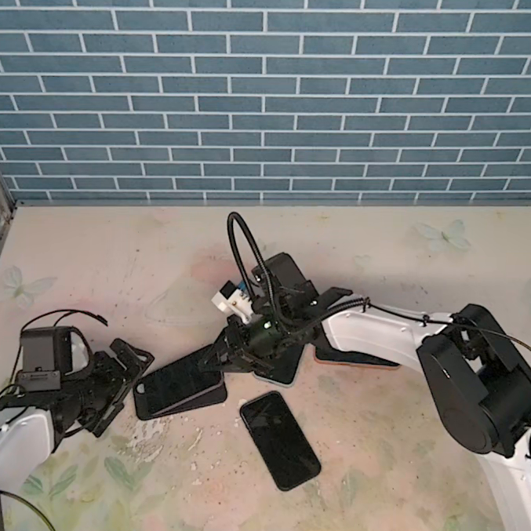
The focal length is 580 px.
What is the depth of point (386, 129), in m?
1.126
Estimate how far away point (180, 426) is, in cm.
92.0
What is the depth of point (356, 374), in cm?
98.1
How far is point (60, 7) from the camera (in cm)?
94.1
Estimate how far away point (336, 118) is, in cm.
110.3
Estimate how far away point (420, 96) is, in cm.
106.9
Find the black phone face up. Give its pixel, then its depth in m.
(287, 456), 0.887 m
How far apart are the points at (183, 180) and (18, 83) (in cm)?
36.6
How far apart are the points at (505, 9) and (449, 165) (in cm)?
33.0
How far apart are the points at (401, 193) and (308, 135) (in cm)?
27.3
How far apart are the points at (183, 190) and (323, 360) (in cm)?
49.9
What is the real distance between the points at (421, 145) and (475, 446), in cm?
71.8
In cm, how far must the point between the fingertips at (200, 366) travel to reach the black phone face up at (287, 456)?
19.3
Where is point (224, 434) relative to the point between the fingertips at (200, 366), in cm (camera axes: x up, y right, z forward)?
-10.8, 3.8, 0.1
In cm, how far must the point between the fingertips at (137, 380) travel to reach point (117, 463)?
12.6
